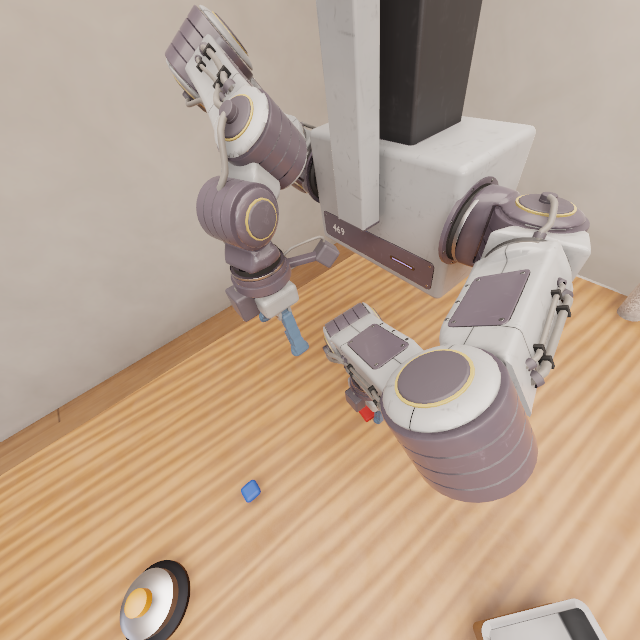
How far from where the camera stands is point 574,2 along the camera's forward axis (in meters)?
1.300

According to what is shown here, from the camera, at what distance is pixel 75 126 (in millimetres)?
1315

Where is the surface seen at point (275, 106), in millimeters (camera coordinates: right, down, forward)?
(-38, -182, 254)

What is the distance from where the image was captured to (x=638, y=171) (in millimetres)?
1425

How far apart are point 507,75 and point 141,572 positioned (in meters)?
2.478

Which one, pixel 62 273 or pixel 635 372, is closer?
pixel 635 372

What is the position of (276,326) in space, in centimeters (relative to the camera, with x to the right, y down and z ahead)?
(-13.1, 2.0, 89.6)

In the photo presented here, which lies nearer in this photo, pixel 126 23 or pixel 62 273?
pixel 126 23

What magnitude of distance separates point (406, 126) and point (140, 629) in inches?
32.50

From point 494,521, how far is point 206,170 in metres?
1.976

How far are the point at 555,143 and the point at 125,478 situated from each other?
92.52 inches

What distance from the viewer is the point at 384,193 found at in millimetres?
441

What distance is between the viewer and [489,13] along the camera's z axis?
153.7 cm

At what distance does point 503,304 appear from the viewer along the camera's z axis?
0.243 metres

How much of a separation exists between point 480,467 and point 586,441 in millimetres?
600

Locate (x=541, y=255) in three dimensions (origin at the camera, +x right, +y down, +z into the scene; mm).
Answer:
(200, -58, 268)

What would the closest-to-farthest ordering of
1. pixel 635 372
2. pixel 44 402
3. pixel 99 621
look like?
pixel 99 621 < pixel 635 372 < pixel 44 402

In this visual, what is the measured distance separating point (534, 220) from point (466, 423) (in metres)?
0.254

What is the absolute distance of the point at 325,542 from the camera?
20.87 inches

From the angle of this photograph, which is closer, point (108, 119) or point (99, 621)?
point (99, 621)

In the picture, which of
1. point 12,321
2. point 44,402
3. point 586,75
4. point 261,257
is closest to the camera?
point 261,257

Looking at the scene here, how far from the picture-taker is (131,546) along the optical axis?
56.9cm

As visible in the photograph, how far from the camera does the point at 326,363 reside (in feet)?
2.565
